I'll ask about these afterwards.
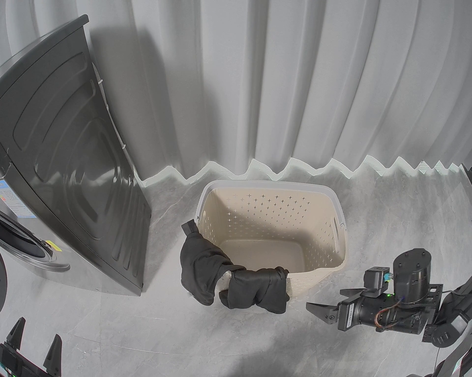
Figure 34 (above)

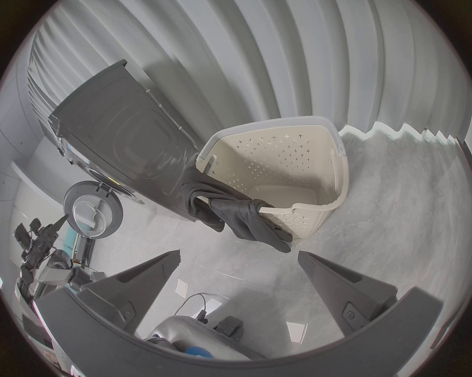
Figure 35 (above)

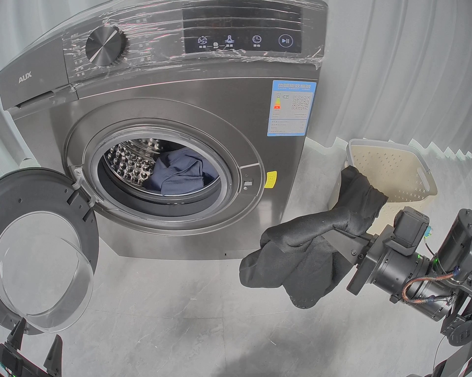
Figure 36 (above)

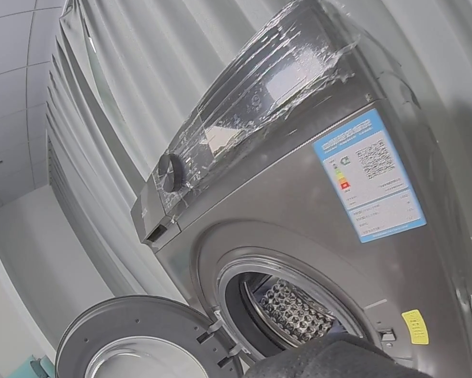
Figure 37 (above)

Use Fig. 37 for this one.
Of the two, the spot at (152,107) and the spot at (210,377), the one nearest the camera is the spot at (210,377).
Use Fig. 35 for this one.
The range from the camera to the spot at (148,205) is 64 centimeters.
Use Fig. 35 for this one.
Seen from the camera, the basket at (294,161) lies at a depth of 44 centimeters.
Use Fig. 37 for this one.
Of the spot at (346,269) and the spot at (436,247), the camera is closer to the spot at (436,247).
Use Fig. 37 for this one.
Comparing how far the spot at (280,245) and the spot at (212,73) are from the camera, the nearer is the spot at (280,245).
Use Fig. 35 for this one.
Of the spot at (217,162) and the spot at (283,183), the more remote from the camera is the spot at (283,183).
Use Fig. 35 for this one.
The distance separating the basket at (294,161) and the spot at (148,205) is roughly 77 centimeters.
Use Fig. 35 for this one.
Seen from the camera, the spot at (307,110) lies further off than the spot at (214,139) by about 13 centimeters.
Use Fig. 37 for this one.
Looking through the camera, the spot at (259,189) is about 30 centimeters away.
